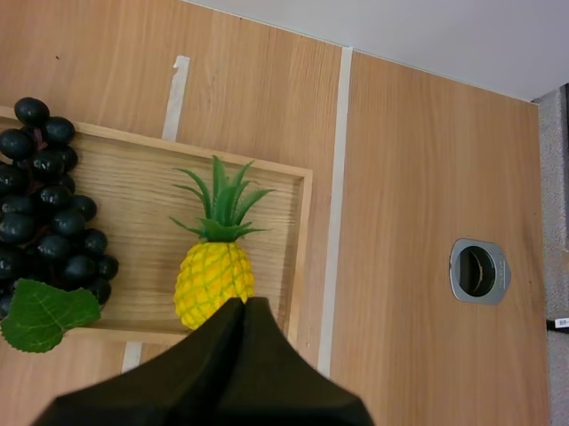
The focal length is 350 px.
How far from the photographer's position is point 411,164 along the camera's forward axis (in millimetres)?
371

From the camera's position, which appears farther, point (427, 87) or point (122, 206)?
point (427, 87)

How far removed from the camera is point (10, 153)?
23.2 centimetres

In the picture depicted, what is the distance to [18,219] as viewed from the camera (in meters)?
0.210

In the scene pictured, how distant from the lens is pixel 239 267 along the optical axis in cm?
24.7

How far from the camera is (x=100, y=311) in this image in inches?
9.55

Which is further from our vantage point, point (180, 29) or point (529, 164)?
point (529, 164)

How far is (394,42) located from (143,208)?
0.299 m

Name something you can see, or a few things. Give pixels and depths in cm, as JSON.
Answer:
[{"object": "pineapple", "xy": [213, 275], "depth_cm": 23.5}]

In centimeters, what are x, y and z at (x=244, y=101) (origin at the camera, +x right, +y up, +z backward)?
(-4.1, 11.1, -33.0)

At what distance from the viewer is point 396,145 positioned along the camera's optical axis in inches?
14.57

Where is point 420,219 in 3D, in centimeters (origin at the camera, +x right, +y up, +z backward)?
(14.2, -0.3, -36.5)

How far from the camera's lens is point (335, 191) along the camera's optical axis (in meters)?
0.343

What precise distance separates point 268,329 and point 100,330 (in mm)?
216

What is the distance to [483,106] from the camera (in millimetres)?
411

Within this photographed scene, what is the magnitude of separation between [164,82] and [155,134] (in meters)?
0.051
